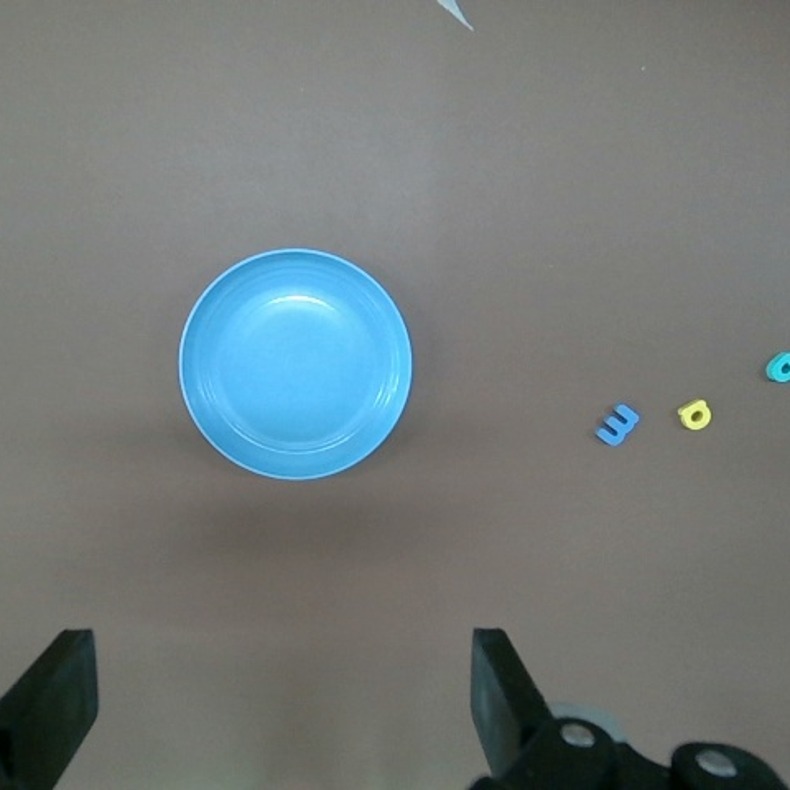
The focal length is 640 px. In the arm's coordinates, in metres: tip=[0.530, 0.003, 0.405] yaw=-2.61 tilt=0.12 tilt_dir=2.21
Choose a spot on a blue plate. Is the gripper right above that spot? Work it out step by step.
Blue plate: pixel (297, 353)
Spot straight below the gripper: (308, 375)
Offset right in the picture: about -0.009 m
Offset up in the picture: about 0.019 m
Picture right, in the arm's axes = (cos(yaw), sin(yaw)) = (cos(-2.61), sin(-2.61)) = (-0.862, -0.507)
Picture up, in the arm's axes = (-sin(yaw), cos(yaw)) = (0.507, -0.862)
Move = offset right * picture right + offset up * picture up = -0.009 * (-0.862, -0.507) + 0.019 * (0.507, -0.862) = (0.017, -0.012) m
Target = tip + move = (0.530, 0.003) + (0.017, -0.012) = (0.547, -0.009) m
Length of the move = sqrt(0.017^2 + (-0.012)^2) = 0.021 m
Lined up (within 0.02 m)? 0.021 >= 0.02, so no
